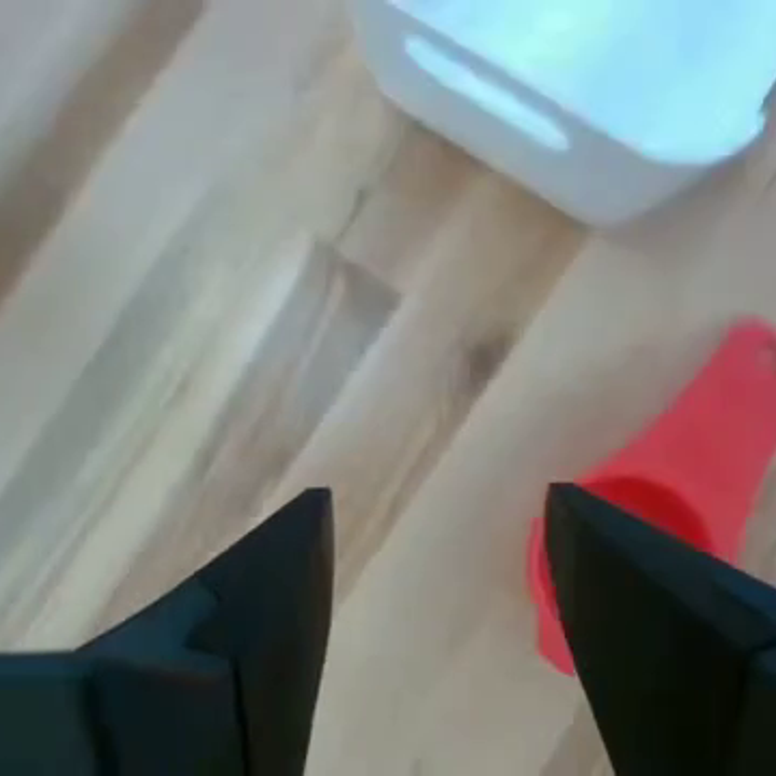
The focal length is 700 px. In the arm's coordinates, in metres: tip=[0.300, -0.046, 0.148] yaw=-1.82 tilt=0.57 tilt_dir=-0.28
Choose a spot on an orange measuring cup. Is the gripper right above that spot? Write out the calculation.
Orange measuring cup: pixel (690, 462)
Going straight down, the gripper lands at: (393, 538)
Error right in the picture ≈ 0.103 m
Error up in the picture ≈ 0.025 m
Picture right, in the arm's axes = (cos(yaw), sin(yaw)) = (cos(-1.82), sin(-1.82)) = (-0.247, -0.969)
Picture up, in the arm's axes = (-sin(yaw), cos(yaw)) = (0.969, -0.247)
Move = error right × picture right + error up × picture up = 0.103 × (-0.247, -0.969) + 0.025 × (0.969, -0.247) = (-0.001, -0.106) m
Target = tip + move = (0.300, -0.046) + (-0.001, -0.106) = (0.299, -0.152) m
Length of the move = √((-0.001)² + (-0.106)²) = 0.106 m
Lined up (within 0.02 m)? 0.106 ≥ 0.02, so no
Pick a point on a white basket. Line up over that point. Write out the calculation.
White basket: pixel (546, 87)
Going straight down, the gripper lands at: (393, 538)
Error right in the picture ≈ 0.038 m
Error up in the picture ≈ 0.118 m
Picture right, in the arm's axes = (cos(yaw), sin(yaw)) = (cos(-1.82), sin(-1.82)) = (-0.247, -0.969)
Picture up, in the arm's axes = (-sin(yaw), cos(yaw)) = (0.969, -0.247)
Move = error right × picture right + error up × picture up = 0.038 × (-0.247, -0.969) + 0.118 × (0.969, -0.247) = (0.105, -0.066) m
Target = tip + move = (0.300, -0.046) + (0.105, -0.066) = (0.405, -0.112) m
Length of the move = √(0.105² + (-0.066)²) = 0.124 m
Lined up before the move (within 0.02 m)? 0.124 ≥ 0.02, so no
